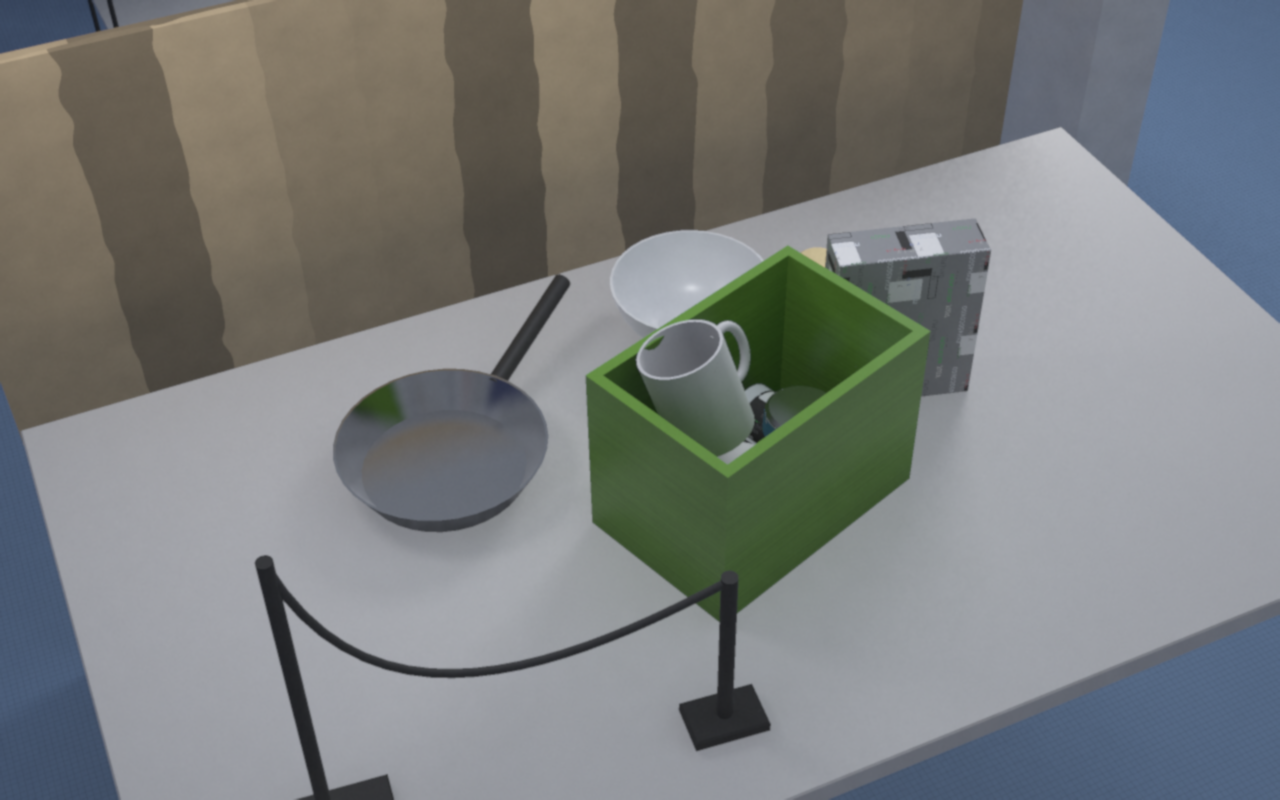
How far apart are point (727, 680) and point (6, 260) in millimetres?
1006

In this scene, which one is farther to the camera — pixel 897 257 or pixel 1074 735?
pixel 1074 735

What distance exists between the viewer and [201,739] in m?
1.664

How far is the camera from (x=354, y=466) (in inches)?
75.23

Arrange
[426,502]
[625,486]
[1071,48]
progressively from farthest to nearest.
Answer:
[1071,48] → [426,502] → [625,486]

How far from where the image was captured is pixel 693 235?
212.0cm

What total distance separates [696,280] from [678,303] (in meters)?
0.038

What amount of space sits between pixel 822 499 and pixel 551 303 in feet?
1.479

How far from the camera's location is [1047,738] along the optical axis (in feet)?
7.879

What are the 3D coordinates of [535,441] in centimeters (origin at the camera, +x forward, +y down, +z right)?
(192.2, 4.7, -11.8)

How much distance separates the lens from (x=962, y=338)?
194.9 cm

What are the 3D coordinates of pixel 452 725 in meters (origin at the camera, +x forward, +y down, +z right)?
(1.673, 0.320, -0.184)

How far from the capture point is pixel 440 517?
186.9 cm

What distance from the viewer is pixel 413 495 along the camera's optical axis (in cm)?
189.3

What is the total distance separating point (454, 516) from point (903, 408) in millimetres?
502

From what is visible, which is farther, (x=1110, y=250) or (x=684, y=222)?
(x=684, y=222)

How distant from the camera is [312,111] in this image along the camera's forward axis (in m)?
2.042
